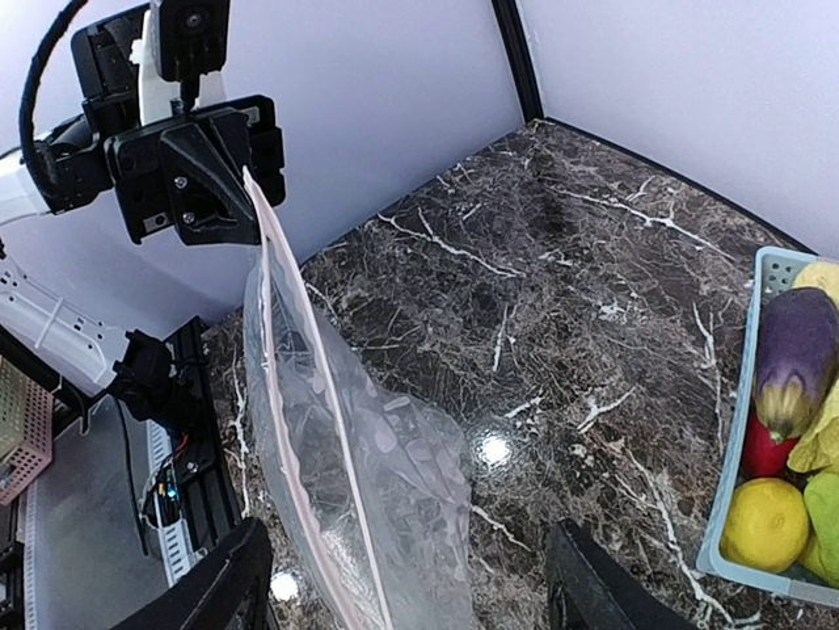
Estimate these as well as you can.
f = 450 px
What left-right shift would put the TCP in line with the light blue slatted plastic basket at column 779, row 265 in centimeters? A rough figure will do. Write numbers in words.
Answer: Thirty-five centimetres right
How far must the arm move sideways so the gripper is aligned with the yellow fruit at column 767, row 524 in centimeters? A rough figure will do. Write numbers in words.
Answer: Twenty-four centimetres right
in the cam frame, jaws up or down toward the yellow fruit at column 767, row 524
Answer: Down
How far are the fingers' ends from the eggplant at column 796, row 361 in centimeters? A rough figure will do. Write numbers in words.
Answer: Twenty-seven centimetres
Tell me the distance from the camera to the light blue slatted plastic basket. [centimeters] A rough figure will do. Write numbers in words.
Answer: Thirty-two centimetres
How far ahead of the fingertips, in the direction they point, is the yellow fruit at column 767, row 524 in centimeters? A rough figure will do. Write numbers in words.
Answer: Seven centimetres
